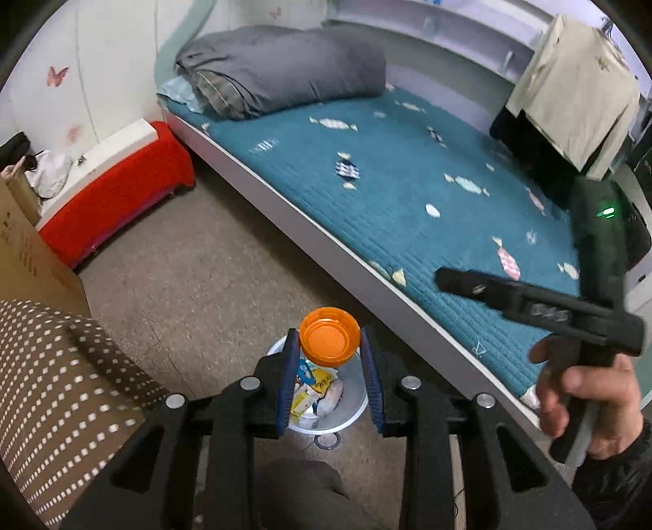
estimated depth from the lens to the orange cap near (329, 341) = 116 mm
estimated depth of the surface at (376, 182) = 619 mm
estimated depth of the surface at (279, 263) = 952 mm
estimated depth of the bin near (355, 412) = 500 mm
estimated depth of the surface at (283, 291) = 896 mm
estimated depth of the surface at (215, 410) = 63 mm
